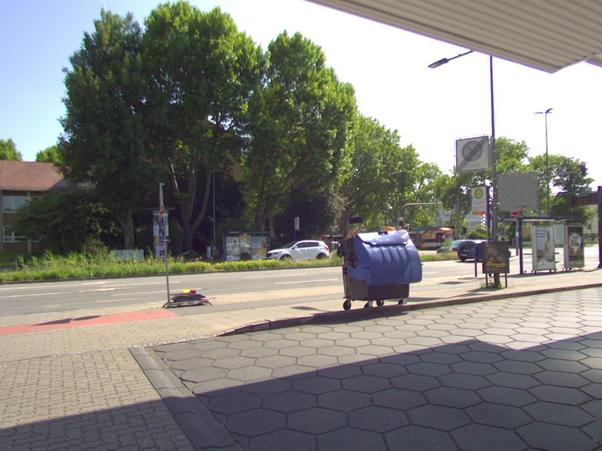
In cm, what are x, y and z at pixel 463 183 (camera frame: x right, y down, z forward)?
(2779, -695, 7583)

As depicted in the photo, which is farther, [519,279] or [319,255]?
[319,255]

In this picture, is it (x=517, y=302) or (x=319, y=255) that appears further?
(x=319, y=255)

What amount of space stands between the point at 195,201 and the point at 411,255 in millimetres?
39814

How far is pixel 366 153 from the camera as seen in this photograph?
5737 cm

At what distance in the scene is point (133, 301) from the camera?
542 inches

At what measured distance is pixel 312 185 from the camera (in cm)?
4384

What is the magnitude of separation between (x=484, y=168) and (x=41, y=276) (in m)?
18.3

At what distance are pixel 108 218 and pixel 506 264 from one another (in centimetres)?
3738

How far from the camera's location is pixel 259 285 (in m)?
18.1

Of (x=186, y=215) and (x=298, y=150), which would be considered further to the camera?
(x=186, y=215)

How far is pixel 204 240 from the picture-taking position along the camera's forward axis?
4538 centimetres

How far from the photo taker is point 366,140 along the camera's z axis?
61.1m

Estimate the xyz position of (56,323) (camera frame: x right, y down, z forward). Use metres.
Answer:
(-4.89, 1.91, 9.24)

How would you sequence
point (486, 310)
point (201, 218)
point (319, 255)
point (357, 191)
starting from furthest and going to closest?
point (357, 191) > point (201, 218) > point (319, 255) > point (486, 310)

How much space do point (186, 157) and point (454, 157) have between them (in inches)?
1305

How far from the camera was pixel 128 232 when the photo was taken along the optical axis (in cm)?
3795

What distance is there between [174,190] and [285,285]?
2831 cm

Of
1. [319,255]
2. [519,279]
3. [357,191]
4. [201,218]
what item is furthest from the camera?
[357,191]

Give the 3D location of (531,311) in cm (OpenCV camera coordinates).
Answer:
(418, 152, 797)

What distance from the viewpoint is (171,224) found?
40.9 meters

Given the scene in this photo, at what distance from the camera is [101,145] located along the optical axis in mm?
32557

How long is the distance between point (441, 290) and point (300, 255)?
54.5 ft
